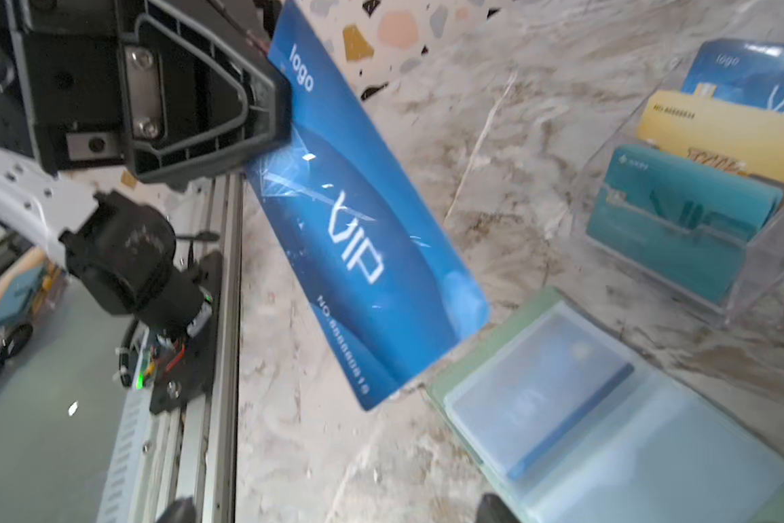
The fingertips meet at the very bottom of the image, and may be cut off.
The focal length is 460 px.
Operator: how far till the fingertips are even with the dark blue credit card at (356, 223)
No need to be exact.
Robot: 4 centimetres
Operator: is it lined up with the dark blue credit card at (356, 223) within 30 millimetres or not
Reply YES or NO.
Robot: NO
